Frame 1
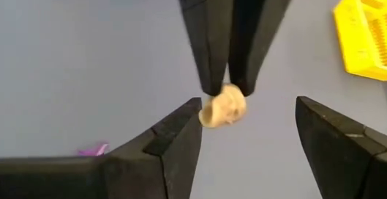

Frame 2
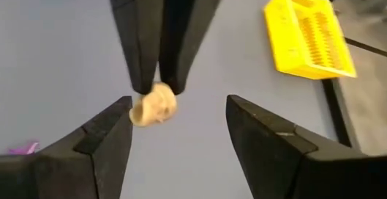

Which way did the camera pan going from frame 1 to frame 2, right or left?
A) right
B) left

A

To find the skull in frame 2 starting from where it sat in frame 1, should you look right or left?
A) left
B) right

A

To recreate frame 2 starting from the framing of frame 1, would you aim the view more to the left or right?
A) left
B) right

B

